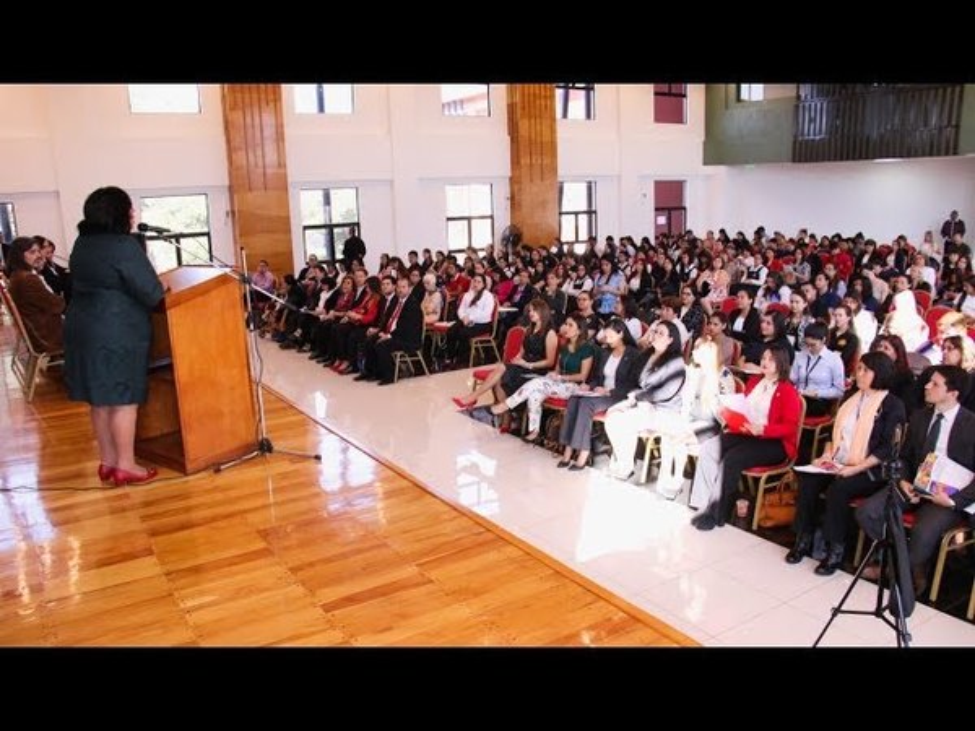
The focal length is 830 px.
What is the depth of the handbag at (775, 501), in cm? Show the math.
Opposite edges: (785, 475), (782, 527)
Physical size parallel to the image plane ≈ 29.6 cm
Size in the image = √((785 - 782)² + (527 - 475)²) = 52 px
Distance from the camera = focal length × physical size / size in the image = 830 × 29.6 / 52 = 472.5 cm
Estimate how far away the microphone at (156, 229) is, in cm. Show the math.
Opposite edges: (137, 224), (171, 232)
Physical size parallel to the image plane ≈ 18.9 cm
Size in the image = √((171 - 137)² + (232 - 224)²) = 35 px
Distance from the camera = focal length × physical size / size in the image = 830 × 18.9 / 35 = 448.2 cm
